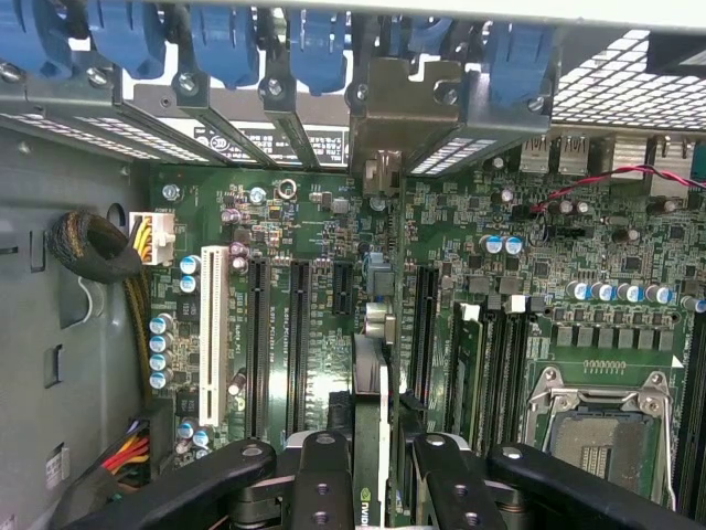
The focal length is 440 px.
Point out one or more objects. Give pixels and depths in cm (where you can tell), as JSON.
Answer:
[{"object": "motherboard", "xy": [299, 221], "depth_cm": 21.1}, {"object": "gpu", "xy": [374, 377]}, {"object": "CPU socket", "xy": [601, 432], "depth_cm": 22.3}]

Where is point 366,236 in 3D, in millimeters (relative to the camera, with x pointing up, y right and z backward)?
(16, 7, -213)

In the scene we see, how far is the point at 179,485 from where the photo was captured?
0.275 ft

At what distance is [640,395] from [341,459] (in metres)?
0.198

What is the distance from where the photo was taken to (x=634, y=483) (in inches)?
8.89

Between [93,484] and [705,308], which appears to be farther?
[705,308]

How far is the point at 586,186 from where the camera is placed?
0.209 metres

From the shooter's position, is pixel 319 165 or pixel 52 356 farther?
pixel 319 165

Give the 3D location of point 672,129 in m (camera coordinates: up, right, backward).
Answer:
(0.057, 0.129, -0.173)

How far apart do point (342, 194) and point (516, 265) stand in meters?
0.093

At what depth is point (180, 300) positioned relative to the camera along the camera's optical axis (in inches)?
8.31

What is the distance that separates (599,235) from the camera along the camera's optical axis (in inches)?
8.43

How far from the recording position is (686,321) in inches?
8.63

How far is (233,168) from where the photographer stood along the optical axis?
20.8 cm

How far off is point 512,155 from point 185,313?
0.172 metres

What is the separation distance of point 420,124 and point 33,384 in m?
0.152

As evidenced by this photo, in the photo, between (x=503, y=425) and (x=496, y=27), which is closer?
(x=496, y=27)

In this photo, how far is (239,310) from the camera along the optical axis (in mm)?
214
